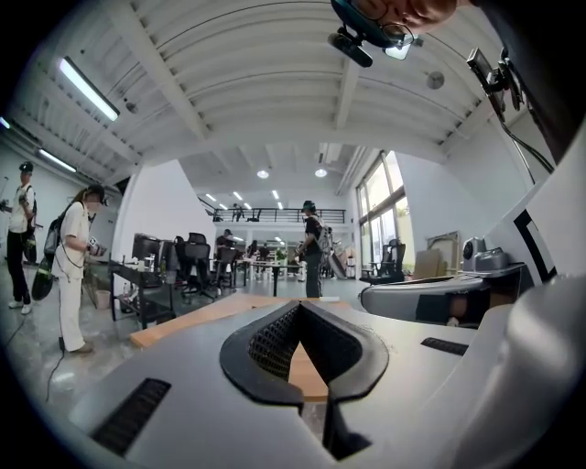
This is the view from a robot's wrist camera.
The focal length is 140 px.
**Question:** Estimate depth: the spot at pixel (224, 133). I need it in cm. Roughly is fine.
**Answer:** 153 centimeters or so.

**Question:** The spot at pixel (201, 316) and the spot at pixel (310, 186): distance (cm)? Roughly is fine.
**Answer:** About 683 centimeters.

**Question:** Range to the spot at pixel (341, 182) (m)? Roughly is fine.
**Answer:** That's 5.97 meters.

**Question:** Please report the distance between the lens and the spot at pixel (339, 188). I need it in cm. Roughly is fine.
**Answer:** The camera is 622 centimeters from the spot at pixel (339, 188).

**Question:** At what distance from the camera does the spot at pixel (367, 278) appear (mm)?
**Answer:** Roughly 2419 millimeters from the viewpoint.

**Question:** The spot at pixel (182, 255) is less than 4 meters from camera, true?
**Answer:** Yes

